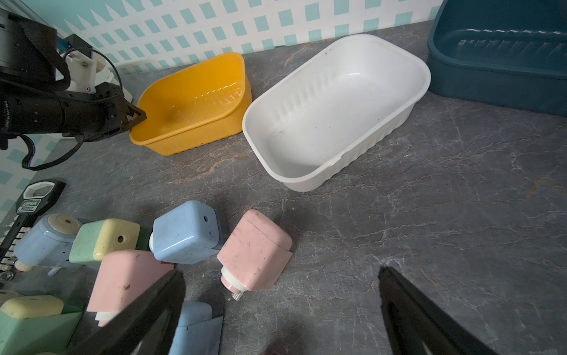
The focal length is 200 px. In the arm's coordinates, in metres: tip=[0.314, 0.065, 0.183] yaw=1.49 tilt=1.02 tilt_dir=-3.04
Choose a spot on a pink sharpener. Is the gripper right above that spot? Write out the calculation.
Pink sharpener: at (254, 249)
Spot straight below the gripper: (320, 292)
Gap right in the picture ≈ -0.055 m
Gap up in the picture ≈ 0.035 m
Picture right, in the arm's axes = (cos(yaw), sin(yaw)) = (cos(1.49), sin(1.49)) = (0.081, 0.997)
Picture up, in the arm's axes = (-sin(yaw), cos(yaw)) = (-0.997, 0.081)
Move = gap right · picture right + gap up · picture up = -0.055 · (0.081, 0.997) + 0.035 · (-0.997, 0.081) = (-0.039, -0.052) m
Goal = tip + move = (0.314, 0.065) + (-0.039, -0.052) = (0.275, 0.013) m
Distance to move = √((-0.039)² + (-0.052)²) = 0.065 m
Lined up (within 0.02 m)? 0.065 ≥ 0.02, so no
